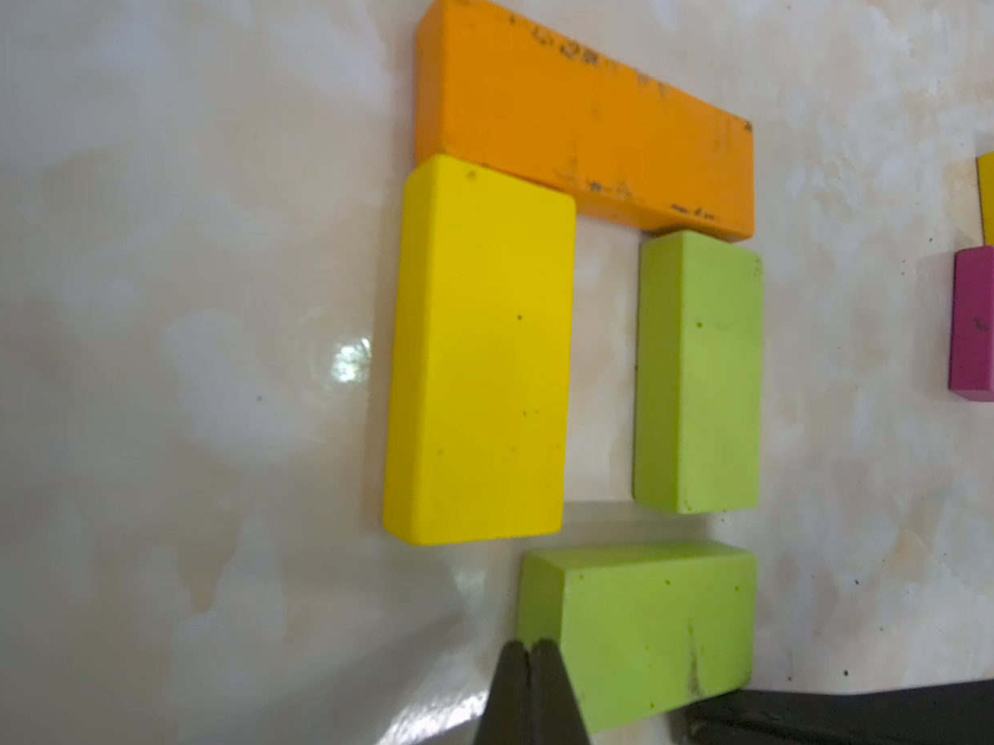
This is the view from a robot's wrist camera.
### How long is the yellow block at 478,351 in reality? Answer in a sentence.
The longest side of the yellow block at 478,351 is approximately 6.0 cm.

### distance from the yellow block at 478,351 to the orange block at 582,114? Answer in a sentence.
Measured point to point, the yellow block at 478,351 and the orange block at 582,114 are 5.1 cm apart.

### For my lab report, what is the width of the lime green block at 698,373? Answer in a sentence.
The lime green block at 698,373 is roughly 3.2 cm across.

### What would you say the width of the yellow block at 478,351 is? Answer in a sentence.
To grasp the yellow block at 478,351, the gripper must open about 3.2 cm.

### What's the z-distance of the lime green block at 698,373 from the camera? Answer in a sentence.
The distance between the lens and the lime green block at 698,373 is 12.3 cm.

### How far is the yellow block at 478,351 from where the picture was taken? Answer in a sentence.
The picture puts the yellow block at 478,351 at a depth of 9.2 cm.

